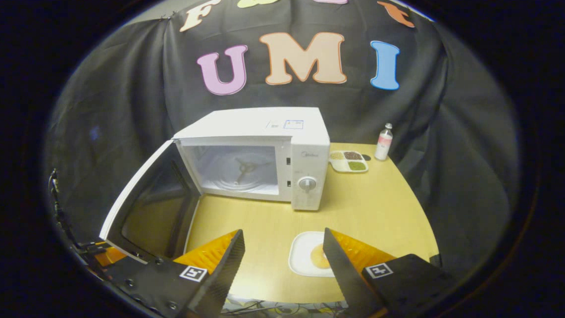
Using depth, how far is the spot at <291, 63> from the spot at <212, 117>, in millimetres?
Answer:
418
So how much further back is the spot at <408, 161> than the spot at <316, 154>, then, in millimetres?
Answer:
410
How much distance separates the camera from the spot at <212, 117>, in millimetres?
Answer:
526
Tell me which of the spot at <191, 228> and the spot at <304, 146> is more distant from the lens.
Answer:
spot at <191, 228>
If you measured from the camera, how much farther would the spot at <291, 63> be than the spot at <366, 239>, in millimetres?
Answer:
245
